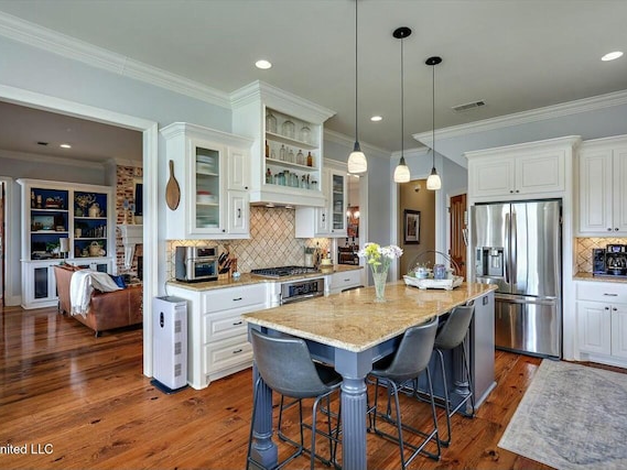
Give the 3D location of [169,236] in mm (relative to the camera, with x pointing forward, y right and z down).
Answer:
(3494, -1390, 10)

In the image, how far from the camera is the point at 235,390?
10.4ft

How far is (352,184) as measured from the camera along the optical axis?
31.6 ft

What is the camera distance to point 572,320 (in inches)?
153

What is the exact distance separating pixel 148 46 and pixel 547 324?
471 centimetres

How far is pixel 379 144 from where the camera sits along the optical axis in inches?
236

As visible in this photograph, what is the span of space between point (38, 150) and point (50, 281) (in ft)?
7.82

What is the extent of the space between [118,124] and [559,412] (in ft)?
14.1

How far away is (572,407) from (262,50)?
375 centimetres

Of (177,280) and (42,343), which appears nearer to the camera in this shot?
(177,280)

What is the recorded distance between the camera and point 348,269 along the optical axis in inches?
185

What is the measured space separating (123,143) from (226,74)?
130 inches

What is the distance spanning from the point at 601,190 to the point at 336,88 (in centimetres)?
302

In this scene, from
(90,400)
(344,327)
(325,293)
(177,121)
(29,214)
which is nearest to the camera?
(344,327)

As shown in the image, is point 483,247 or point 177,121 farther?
point 483,247

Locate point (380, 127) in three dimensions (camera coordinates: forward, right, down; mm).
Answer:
(5061, 935, -1502)

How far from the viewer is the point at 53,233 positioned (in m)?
6.94

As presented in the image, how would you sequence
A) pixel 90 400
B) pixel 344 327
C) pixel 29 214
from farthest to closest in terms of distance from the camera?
pixel 29 214 → pixel 90 400 → pixel 344 327

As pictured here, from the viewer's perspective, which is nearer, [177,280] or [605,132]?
[177,280]

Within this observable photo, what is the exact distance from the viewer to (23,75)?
268 centimetres

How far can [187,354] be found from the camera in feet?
10.7

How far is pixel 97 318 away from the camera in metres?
4.68

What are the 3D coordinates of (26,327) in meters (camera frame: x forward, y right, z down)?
(5.20, -4.12, 1.33)
